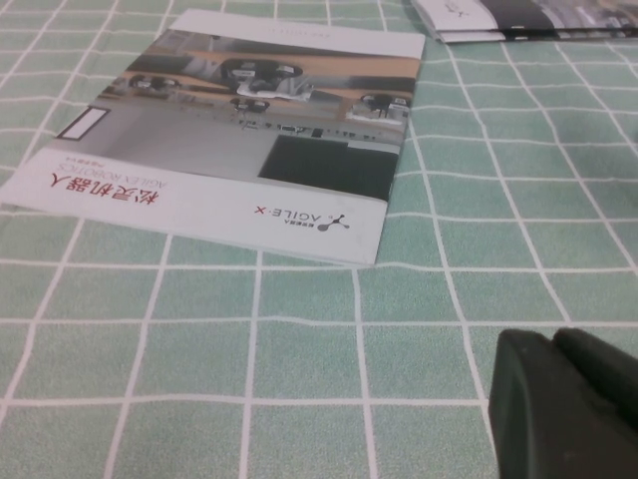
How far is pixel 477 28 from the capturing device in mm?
509

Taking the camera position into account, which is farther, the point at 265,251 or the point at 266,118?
the point at 266,118

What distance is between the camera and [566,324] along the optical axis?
0.287 metres

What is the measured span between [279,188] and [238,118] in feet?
0.271

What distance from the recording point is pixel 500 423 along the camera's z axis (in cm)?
11.2

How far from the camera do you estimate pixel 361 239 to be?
0.323m

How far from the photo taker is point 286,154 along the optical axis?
37.8 cm

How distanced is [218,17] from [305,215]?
0.278m

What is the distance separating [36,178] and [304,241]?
0.164m

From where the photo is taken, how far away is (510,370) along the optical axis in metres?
0.106

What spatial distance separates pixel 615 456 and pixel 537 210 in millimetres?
301

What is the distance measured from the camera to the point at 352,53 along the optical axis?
0.486m

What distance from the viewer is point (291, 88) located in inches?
17.36

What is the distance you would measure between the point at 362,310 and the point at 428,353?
0.037 meters

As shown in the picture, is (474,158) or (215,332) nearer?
(215,332)

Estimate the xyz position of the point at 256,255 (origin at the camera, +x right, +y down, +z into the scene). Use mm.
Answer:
(-29, 4, 313)

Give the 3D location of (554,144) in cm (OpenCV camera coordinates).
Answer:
(16.0, -6.8, 40.1)

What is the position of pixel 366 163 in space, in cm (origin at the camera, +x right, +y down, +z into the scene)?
(3.3, -5.2, 37.3)

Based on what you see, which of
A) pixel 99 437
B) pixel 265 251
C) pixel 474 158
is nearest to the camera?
pixel 99 437

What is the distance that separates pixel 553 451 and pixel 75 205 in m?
0.316

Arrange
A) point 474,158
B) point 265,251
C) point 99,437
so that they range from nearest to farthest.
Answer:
point 99,437
point 265,251
point 474,158

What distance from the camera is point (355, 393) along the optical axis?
0.254m

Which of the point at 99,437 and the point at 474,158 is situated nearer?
the point at 99,437
